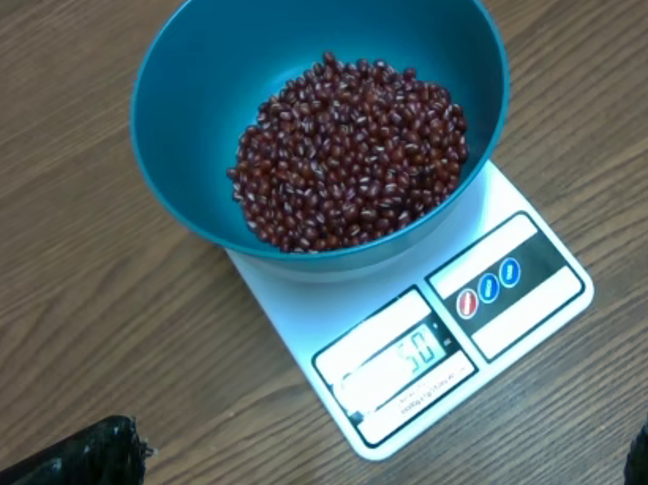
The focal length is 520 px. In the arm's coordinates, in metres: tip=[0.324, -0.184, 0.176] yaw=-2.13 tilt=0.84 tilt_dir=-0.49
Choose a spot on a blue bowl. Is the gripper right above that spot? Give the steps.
Blue bowl: pixel (255, 27)
Going straight down, the gripper lands at: (417, 462)
Gap right in the picture ≈ -0.081 m
Gap up in the picture ≈ 0.216 m
Picture right, in the arm's axes = (cos(yaw), sin(yaw)) = (cos(-2.13), sin(-2.13)) = (-0.531, -0.848)
Picture up, in the arm's axes = (-sin(yaw), cos(yaw)) = (0.848, -0.531)
Move = gap right × picture right + gap up × picture up = -0.081 × (-0.531, -0.848) + 0.216 × (0.848, -0.531) = (0.226, -0.046) m
New position = tip + move = (0.324, -0.184) + (0.226, -0.046) = (0.550, -0.230) m
Length of the move = √(0.226² + (-0.046)²) = 0.231 m
Lined up (within 0.02 m)? 0.231 ≥ 0.02, so no
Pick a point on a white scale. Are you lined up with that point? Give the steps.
White scale: pixel (402, 329)
Going straight down, the gripper lands at: (417, 462)
Gap right in the picture ≈ -0.006 m
Gap up in the picture ≈ 0.065 m
Picture right, in the arm's axes = (cos(yaw), sin(yaw)) = (cos(-2.13), sin(-2.13)) = (-0.531, -0.848)
Picture up, in the arm's axes = (-sin(yaw), cos(yaw)) = (0.848, -0.531)
Move = gap right × picture right + gap up × picture up = -0.006 × (-0.531, -0.848) + 0.065 × (0.848, -0.531) = (0.058, -0.029) m
New position = tip + move = (0.324, -0.184) + (0.058, -0.029) = (0.382, -0.213) m
Length of the move = √(0.058² + (-0.029)²) = 0.065 m
Lined up (within 0.02 m)? 0.065 ≥ 0.02, so no
